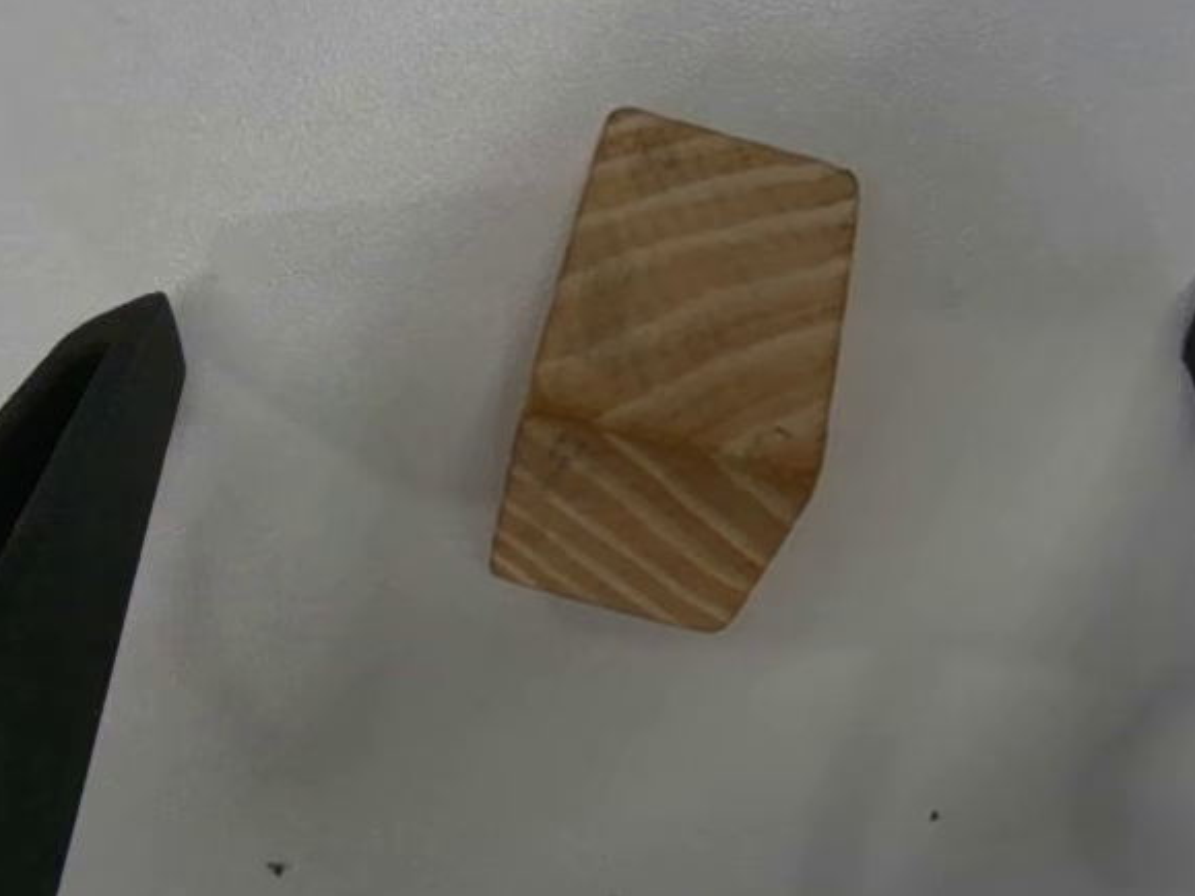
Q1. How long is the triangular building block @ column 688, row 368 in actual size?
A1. 4.6 centimeters

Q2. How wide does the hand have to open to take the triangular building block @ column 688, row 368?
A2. 2.4 centimeters

